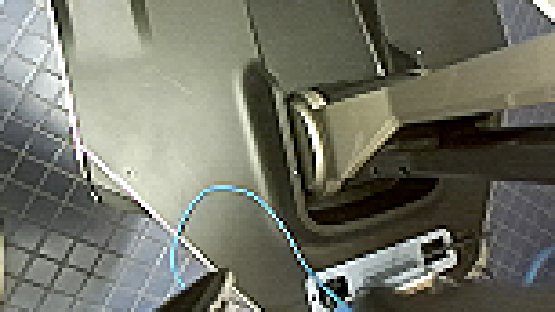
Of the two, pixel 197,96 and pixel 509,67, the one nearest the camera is pixel 509,67.
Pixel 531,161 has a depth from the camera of 0.18m.
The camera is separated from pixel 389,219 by 0.44m.
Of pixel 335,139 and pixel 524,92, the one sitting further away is pixel 335,139.
